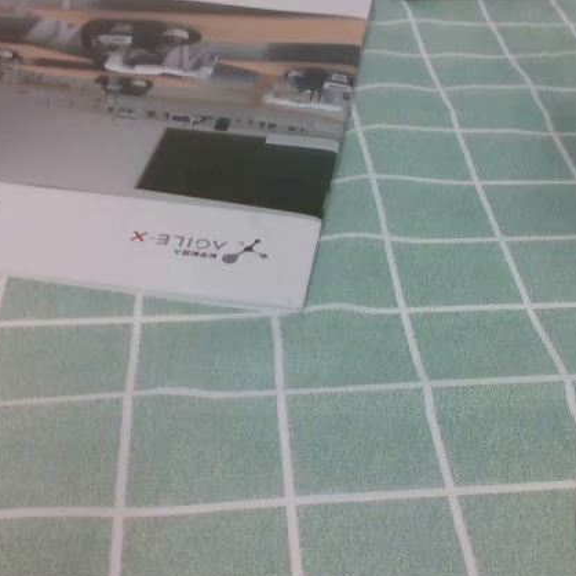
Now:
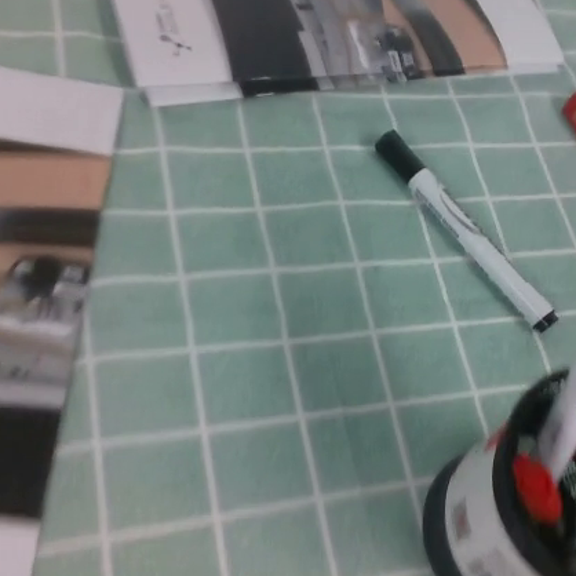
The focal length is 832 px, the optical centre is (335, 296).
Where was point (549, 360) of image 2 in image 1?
out of view
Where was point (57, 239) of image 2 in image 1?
[323, 60]
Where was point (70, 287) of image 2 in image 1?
[338, 85]
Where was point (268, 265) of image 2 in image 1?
[525, 84]
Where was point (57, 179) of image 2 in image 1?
[321, 30]
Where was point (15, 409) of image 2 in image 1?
[292, 151]
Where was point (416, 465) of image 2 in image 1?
out of view
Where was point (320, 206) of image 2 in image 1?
[571, 53]
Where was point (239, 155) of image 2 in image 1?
[484, 27]
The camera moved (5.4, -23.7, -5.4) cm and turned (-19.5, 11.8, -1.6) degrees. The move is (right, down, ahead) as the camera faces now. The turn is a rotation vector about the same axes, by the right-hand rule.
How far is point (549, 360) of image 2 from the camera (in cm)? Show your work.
Same point in image 1: out of view, so can't triangulate
Estimated depth ≈ 46.2 cm
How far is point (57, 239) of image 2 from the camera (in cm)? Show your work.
Same point in image 1: (323, 60)
Lens distortion: small
Without the rotation = (323, 60) rotated by (19.5, -11.8, 1.6) degrees = (141, -310)
Disparity in y = -310 − 239 = -549 px
Pixels from centre = -310 − 296 = -606 px
Depth = (focal length × move down − pixels from centre × move ahead) ÷ disparity = (832 × (-23.7) − (-606) × (-5.4)) ÷ (-549) = (-19718.4 − 3272.4) ÷ (-549) = -22990.8 ÷ (-549) = 41.9 cm
